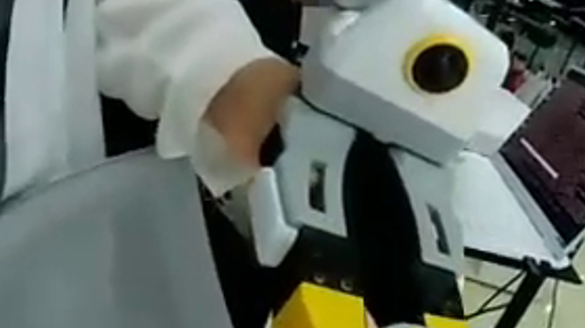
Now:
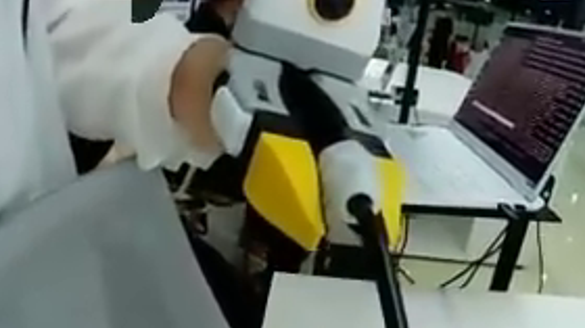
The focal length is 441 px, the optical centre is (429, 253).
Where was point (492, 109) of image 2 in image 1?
[539, 153]
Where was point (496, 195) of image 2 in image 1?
[524, 245]
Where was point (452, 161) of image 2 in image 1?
[488, 198]
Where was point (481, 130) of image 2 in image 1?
[523, 171]
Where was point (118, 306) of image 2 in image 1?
[127, 298]
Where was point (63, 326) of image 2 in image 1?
[69, 314]
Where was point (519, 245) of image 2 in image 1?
[533, 294]
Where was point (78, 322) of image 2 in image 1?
[84, 311]
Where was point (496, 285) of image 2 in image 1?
out of view
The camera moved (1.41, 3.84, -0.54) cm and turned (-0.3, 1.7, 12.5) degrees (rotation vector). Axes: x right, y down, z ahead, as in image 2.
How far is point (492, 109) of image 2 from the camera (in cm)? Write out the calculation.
Same point in image 1: (539, 153)
Lens distortion: too large to triangulate
Depth by eye: about 70.6 cm
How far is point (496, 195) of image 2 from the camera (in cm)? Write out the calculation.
Same point in image 1: (524, 245)
Lens distortion: small
Without the rotation = (524, 245) rotated by (0.3, -1.7, -12.5) degrees = (506, 224)
Parallax in y = 224 - 195 = 29 px
Pixels from centre = 224 - 253 = -29 px
Depth = (focal length * move down - pixels from centre * move ahead) / parallax = (441 * 3.84 - (-29) * (-0.54)) / 29 = (1693.44 - 15.66) / 29 = 1677.78 / 29 = 57.9 cm
